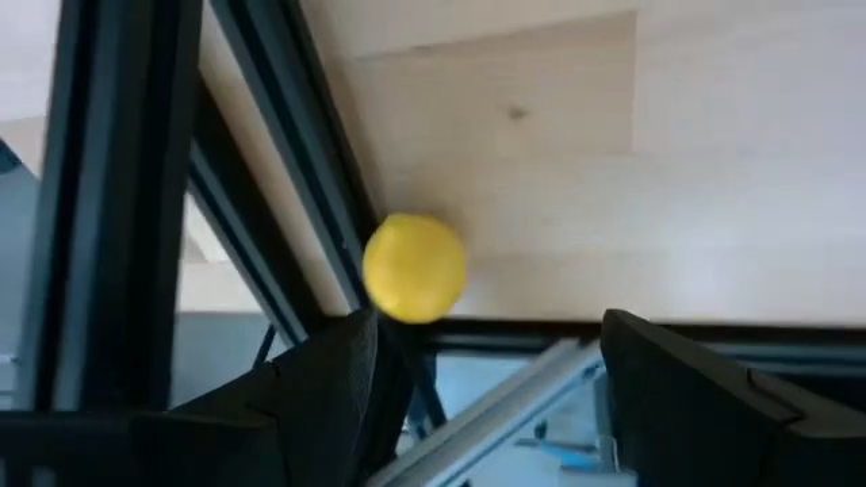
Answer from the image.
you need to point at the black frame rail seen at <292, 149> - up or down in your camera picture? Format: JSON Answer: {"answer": "up"}
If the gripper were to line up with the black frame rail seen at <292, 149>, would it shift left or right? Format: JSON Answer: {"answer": "left"}
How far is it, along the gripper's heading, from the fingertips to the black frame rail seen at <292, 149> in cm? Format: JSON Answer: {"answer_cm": 7.6}
